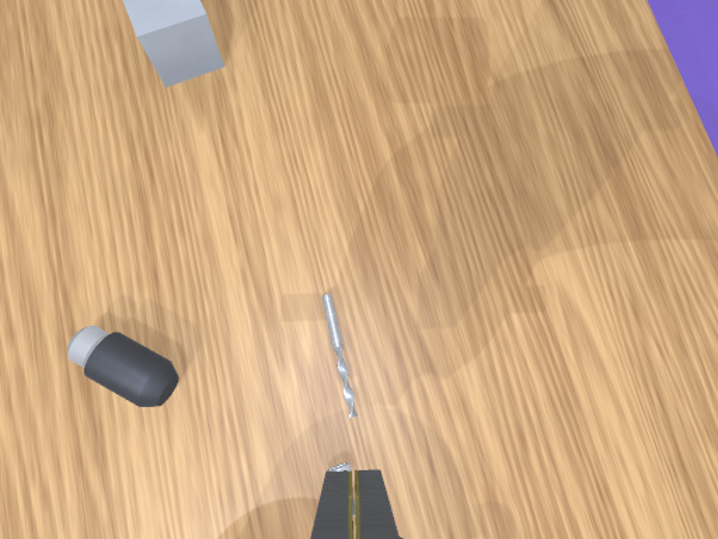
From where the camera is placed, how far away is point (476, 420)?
24.5 centimetres

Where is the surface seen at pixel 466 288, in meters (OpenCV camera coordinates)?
(0.056, 0.010, 0.260)

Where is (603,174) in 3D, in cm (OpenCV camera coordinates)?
(13.7, -5.3, 27.9)

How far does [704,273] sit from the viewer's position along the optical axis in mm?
268

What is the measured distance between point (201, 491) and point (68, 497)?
6.0 centimetres

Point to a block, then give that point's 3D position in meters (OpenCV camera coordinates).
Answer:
(175, 38), at (-0.091, -0.115, 0.249)

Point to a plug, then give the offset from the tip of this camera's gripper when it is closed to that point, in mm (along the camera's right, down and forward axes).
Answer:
(124,367), offset (-102, -34, 57)

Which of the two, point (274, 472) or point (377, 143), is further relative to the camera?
point (377, 143)

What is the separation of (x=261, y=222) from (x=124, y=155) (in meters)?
0.084

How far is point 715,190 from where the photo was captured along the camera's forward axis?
28.0 cm

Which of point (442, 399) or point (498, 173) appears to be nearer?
point (442, 399)

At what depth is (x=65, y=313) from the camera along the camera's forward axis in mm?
248

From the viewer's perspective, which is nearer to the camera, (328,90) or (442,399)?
(442,399)

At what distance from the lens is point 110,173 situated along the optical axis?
0.266 m

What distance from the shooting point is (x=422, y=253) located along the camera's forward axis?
0.264 meters

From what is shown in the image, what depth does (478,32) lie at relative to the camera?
296 mm

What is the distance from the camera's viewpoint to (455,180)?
274 mm

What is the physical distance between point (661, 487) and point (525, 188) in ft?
0.535

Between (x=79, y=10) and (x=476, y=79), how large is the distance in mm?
232
